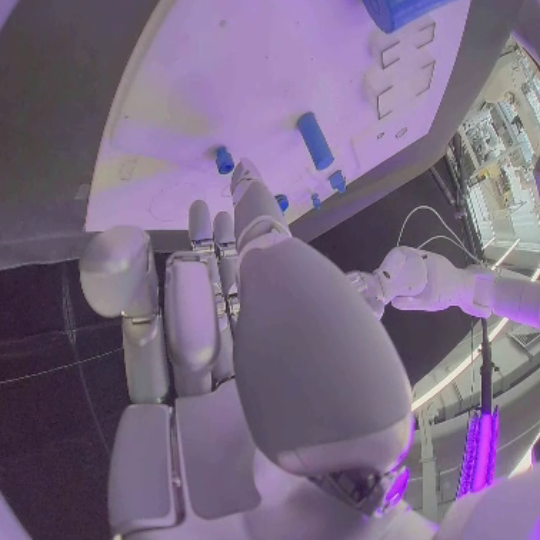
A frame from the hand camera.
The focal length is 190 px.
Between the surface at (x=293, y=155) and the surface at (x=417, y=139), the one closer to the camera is the surface at (x=293, y=155).
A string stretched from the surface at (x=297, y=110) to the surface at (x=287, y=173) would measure 9.8 centimetres.
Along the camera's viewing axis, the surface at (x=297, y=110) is 14.8 centimetres out.
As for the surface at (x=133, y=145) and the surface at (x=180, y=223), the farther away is the surface at (x=180, y=223).
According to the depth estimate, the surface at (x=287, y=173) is 24.5 centimetres from the camera.
